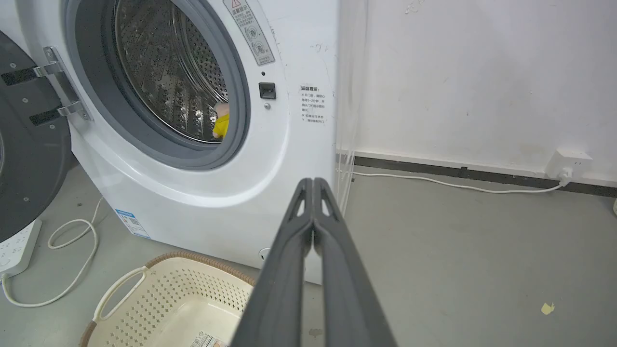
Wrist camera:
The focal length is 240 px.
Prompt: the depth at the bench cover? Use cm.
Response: Bench cover not visible

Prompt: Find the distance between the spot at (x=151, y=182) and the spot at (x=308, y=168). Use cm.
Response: 39.5 cm

